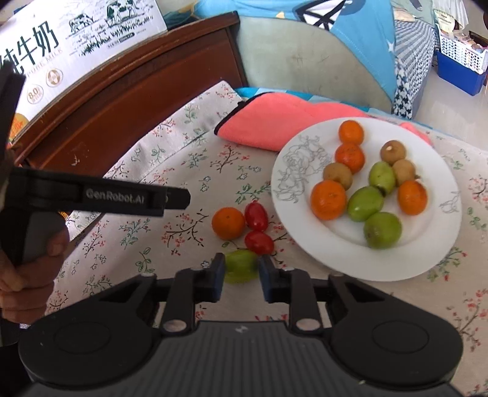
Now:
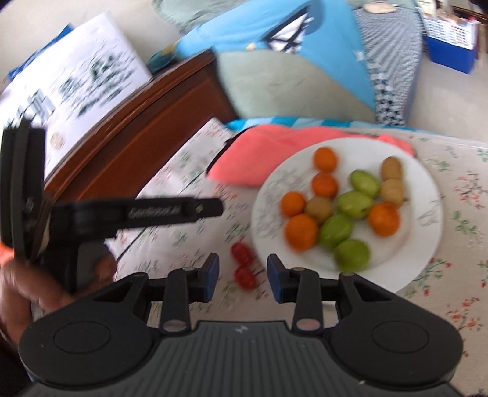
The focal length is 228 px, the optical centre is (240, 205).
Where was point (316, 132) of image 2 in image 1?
[338, 108]
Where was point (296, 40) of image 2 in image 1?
[331, 18]
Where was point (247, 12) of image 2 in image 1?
out of view
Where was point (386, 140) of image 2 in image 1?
[408, 129]
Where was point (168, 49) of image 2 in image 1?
[186, 8]
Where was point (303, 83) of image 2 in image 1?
[327, 61]
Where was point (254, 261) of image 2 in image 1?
[271, 226]
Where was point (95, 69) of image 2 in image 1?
[110, 9]
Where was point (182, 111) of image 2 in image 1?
[194, 67]
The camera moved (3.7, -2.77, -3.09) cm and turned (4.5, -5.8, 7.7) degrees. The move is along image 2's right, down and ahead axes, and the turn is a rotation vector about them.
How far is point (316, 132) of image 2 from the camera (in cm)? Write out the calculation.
In image 1: (338, 108)
Lens distortion: too large to triangulate
Estimated depth ≈ 30.0 cm
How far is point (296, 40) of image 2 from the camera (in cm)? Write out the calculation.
In image 1: (331, 18)
Lens distortion: too large to triangulate
Estimated depth ≈ 27.8 cm
